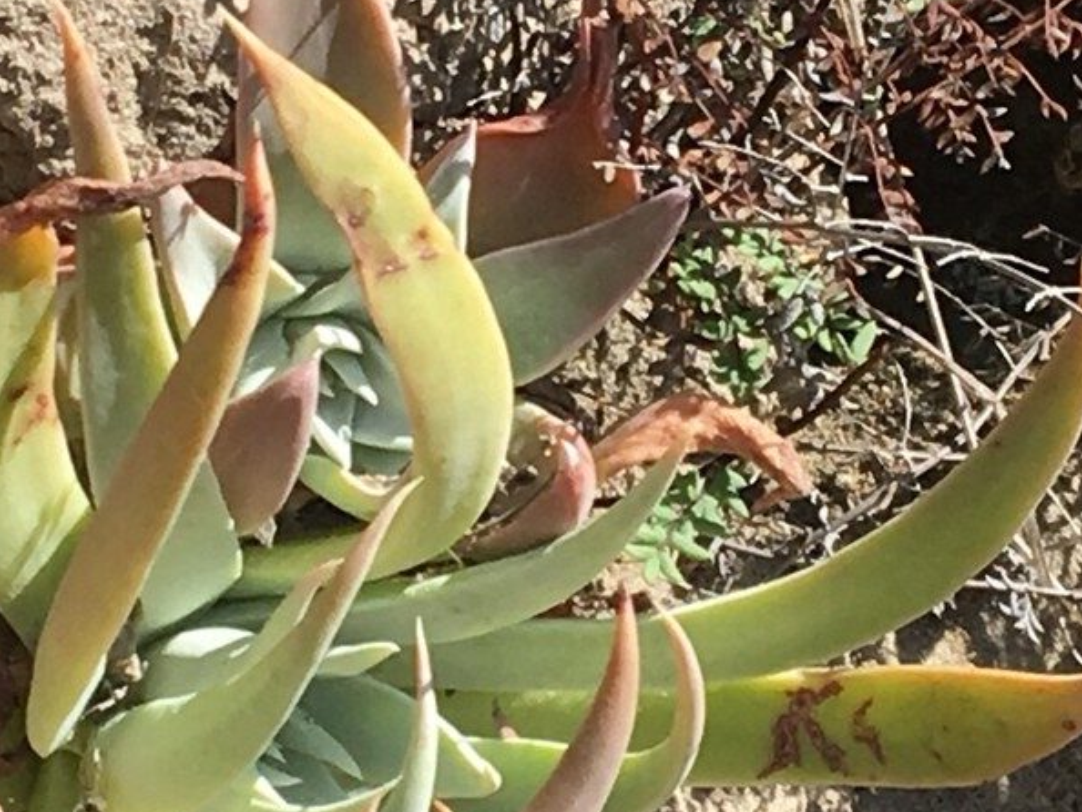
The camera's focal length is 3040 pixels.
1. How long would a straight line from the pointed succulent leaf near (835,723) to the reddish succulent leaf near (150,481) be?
Somewhere around 15.6 cm.
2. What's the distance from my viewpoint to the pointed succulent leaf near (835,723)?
The camera is 61.1 cm from the pointed succulent leaf near (835,723).
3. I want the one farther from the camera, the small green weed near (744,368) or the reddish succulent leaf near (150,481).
The small green weed lies farther out.
